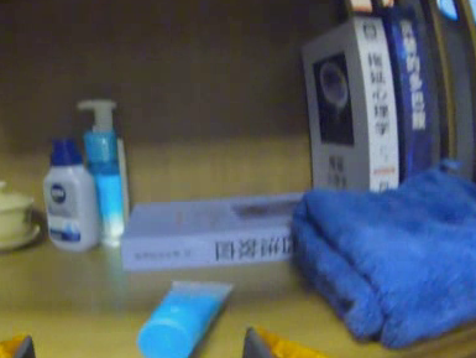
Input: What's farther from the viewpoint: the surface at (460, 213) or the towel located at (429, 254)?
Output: the surface at (460, 213)
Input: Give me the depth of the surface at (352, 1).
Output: approx. 48.7 centimetres
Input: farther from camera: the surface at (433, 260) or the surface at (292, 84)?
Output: the surface at (292, 84)
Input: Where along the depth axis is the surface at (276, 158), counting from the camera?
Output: approx. 52.1 centimetres
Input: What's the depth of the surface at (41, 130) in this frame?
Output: approx. 45.9 centimetres
